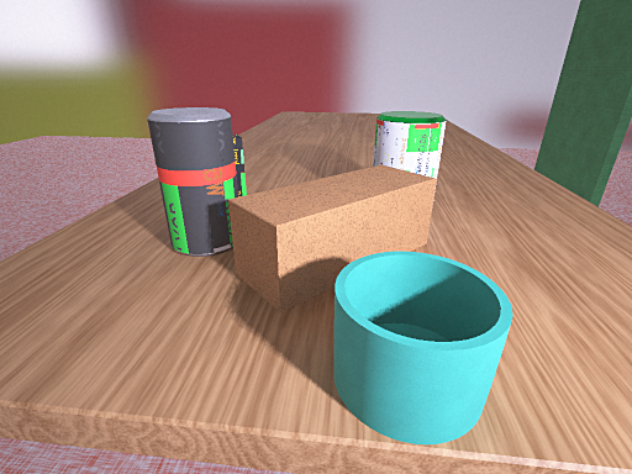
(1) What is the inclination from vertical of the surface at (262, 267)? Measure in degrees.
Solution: 0
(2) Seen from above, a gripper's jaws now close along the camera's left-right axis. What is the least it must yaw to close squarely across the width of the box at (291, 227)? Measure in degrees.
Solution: 50
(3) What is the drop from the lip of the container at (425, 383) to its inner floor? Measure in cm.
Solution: 4.9
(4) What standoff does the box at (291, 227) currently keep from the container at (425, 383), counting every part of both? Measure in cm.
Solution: 4.9
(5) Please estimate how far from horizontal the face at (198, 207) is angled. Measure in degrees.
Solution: 90
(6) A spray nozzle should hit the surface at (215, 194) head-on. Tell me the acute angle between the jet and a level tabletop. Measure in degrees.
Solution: 0
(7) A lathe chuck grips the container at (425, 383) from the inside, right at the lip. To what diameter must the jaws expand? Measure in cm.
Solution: 7.2
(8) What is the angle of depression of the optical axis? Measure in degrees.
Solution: 25
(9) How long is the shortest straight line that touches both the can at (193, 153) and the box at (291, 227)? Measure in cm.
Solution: 3.9
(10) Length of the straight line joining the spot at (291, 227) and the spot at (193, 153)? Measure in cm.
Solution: 11.2
